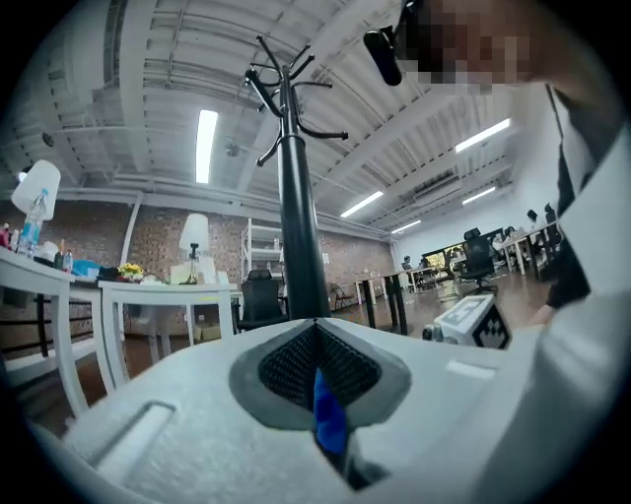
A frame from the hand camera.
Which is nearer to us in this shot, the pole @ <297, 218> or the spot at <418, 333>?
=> the pole @ <297, 218>
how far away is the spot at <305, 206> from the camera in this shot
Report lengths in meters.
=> about 0.19 meters
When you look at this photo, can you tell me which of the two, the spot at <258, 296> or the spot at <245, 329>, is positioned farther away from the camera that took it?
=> the spot at <258, 296>
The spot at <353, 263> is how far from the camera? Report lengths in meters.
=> about 5.07 meters
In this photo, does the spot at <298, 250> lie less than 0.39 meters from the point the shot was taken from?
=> yes
